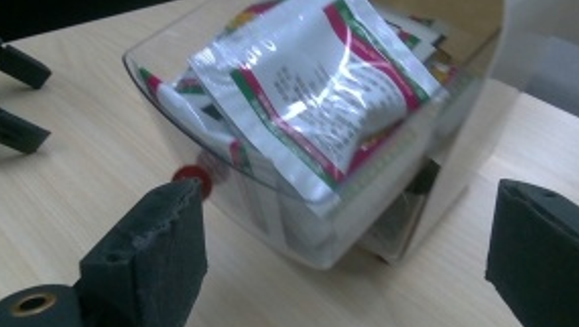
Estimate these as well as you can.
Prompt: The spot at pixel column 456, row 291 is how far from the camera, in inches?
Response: 11.2 inches.

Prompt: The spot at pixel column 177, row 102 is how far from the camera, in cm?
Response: 16.6 centimetres.

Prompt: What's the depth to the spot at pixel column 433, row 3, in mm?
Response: 272 millimetres.

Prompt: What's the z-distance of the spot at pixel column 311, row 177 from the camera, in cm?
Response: 15.7 centimetres.

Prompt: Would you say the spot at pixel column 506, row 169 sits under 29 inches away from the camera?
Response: Yes.

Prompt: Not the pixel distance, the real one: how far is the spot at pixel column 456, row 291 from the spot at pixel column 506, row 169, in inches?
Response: 6.0 inches.

